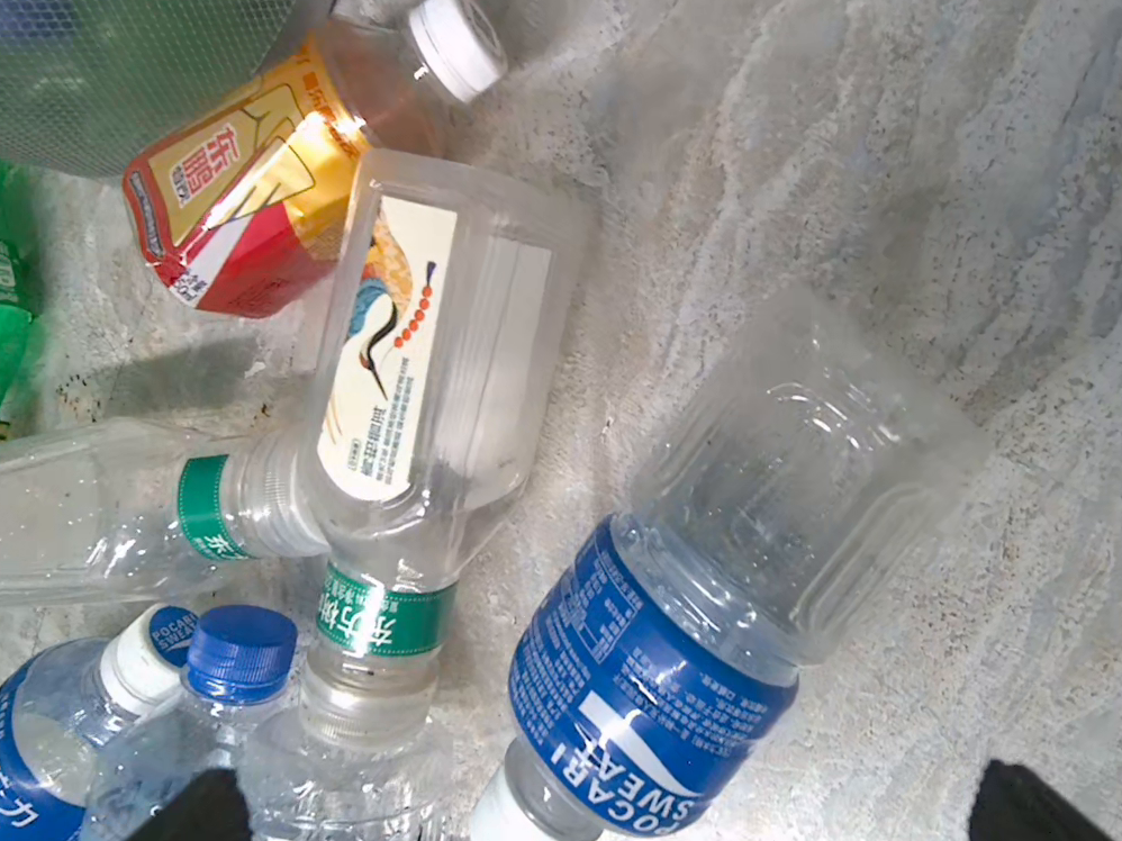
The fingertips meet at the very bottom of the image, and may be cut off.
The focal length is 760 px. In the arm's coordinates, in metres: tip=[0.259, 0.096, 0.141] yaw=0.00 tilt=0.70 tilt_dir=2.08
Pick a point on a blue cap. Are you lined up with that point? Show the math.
Blue cap: at (243, 638)
Spot straight below the gripper: (731, 668)
Offset right in the picture ≈ -0.166 m
Offset up in the picture ≈ -0.009 m (measured parallel to the ground, though from here the point appears above the landing spot)
Picture right, in the arm's axes = (cos(yaw), sin(yaw)) = (cos(0.00), sin(0.00)) = (1.000, 0.000)
Picture up, in the arm's axes = (-sin(yaw), cos(yaw)) = (0.000, 1.000)
Move = offset right × picture right + offset up × picture up = -0.166 × (1.000, 0.000) + (-0.009) × (0.000, 1.000) = (-0.166, -0.009) m
Target = tip + move = (0.259, 0.096) + (-0.166, -0.009) = (0.093, 0.087) m
Length of the move = √((-0.166)² + (-0.009)²) = 0.166 m
Lined up (within 0.02 m)? 0.166 ≥ 0.02, so no
